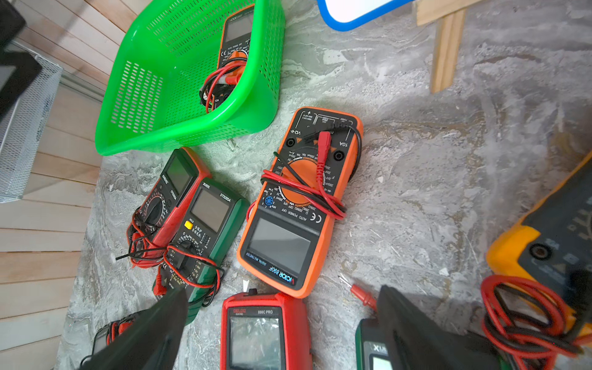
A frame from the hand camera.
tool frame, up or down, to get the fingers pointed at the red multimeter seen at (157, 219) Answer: Down
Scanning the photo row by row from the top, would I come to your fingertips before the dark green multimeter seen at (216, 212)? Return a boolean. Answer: False
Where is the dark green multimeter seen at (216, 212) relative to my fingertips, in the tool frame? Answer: Left 91 mm, down 69 mm, forward 167 mm
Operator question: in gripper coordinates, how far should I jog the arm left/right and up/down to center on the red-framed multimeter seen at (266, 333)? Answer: Left 16 mm, down 104 mm
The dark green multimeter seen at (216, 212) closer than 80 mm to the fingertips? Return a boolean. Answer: False
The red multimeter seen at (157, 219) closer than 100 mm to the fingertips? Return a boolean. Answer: False
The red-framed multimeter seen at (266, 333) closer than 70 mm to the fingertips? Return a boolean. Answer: False
